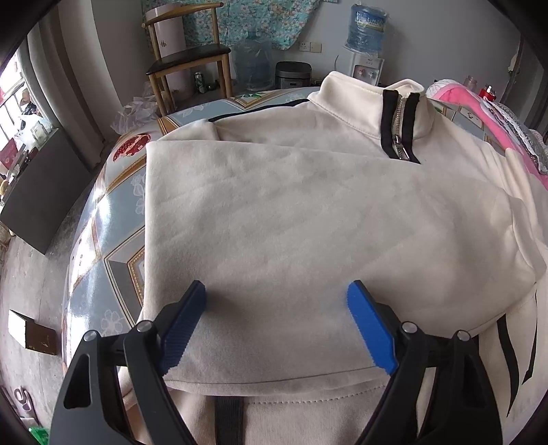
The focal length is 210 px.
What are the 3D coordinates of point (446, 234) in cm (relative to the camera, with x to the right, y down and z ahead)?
(14.7, 0.3, 13.5)

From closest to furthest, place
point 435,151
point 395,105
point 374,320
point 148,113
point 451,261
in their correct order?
point 374,320
point 451,261
point 395,105
point 435,151
point 148,113

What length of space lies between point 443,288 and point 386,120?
167mm

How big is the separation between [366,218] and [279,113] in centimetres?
13.9

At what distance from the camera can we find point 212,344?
96mm

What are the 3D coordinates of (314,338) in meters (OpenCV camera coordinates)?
(0.022, 0.058, 0.101)

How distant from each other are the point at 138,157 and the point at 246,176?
144mm

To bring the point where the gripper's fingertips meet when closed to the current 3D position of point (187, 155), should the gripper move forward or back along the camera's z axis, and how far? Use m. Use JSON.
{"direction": "forward", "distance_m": 0.031}

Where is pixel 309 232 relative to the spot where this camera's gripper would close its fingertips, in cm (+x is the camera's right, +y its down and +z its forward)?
(2.3, -3.3, 0.7)

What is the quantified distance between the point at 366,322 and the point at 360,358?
30 millimetres

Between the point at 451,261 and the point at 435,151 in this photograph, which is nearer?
the point at 451,261

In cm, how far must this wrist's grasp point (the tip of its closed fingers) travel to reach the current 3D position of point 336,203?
7.5

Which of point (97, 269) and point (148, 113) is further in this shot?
point (148, 113)

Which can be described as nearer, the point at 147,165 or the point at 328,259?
the point at 328,259

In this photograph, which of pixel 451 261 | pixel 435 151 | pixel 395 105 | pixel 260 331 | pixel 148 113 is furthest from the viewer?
pixel 148 113

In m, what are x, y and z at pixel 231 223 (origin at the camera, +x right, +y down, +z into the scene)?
(-0.028, -0.005, 0.136)

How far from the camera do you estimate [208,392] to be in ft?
0.263

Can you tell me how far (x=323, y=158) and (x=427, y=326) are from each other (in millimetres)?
153

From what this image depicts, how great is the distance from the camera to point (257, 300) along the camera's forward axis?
112 millimetres

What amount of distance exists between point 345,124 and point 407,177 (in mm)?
88

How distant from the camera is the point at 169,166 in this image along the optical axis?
15.8 centimetres

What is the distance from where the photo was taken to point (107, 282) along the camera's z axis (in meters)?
0.122

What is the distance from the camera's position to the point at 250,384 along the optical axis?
0.272 ft

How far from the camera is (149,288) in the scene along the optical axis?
0.107 meters

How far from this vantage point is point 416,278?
12.1cm

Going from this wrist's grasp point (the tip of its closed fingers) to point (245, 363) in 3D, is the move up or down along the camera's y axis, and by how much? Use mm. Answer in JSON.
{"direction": "down", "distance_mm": 32}

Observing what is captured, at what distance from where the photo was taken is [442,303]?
0.360 ft
